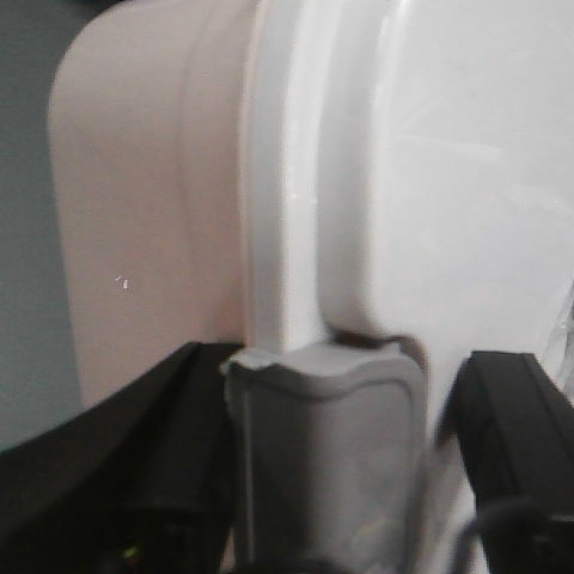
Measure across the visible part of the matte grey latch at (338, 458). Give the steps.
Actual span ≈ 3.2 cm
Opposite edges: (238, 458), (421, 458)
Span in pixels = 421 − 238 = 183 px
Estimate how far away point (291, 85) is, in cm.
8.1
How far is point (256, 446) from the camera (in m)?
0.089
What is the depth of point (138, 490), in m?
0.076
